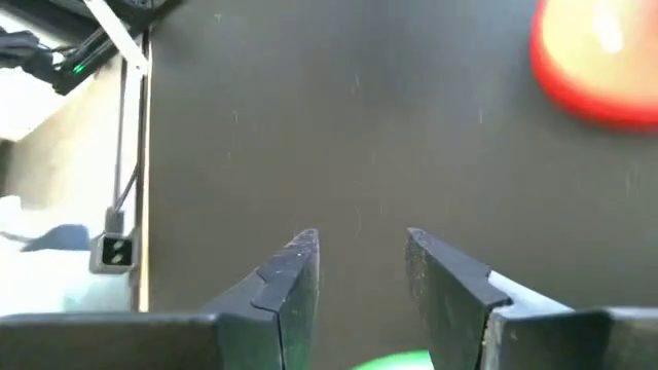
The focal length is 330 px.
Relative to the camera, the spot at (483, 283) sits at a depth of 6.9 centimeters.
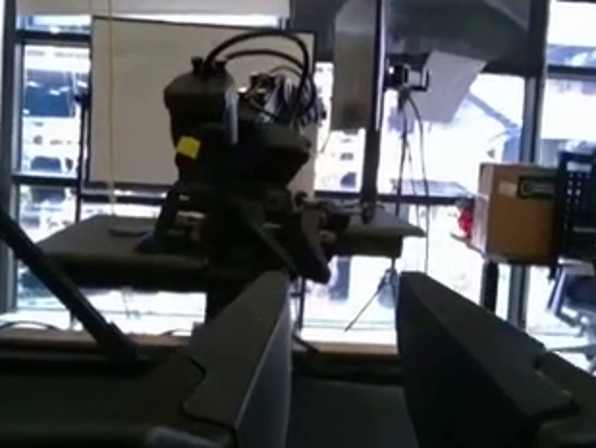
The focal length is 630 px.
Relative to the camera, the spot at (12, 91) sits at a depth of 355.6 centimeters.
